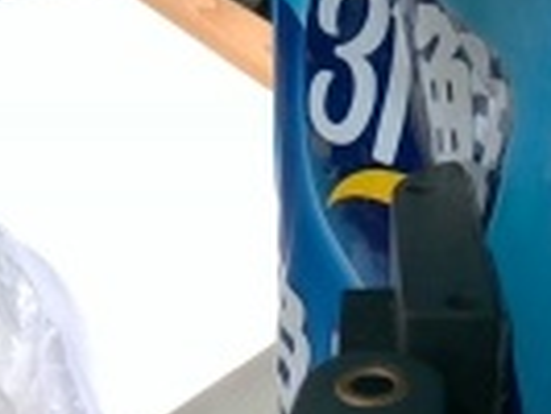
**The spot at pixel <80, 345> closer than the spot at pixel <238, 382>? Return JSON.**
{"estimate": false}

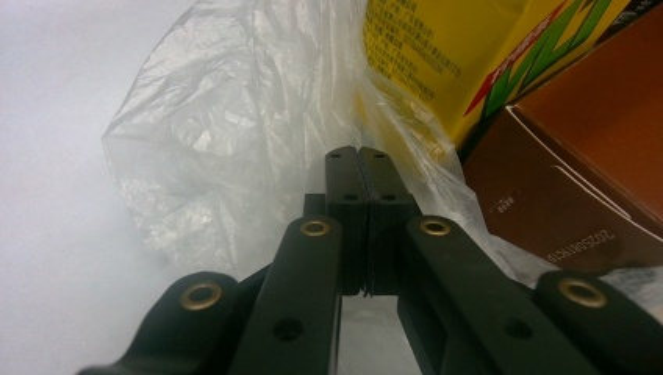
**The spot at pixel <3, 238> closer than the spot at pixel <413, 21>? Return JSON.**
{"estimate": false}

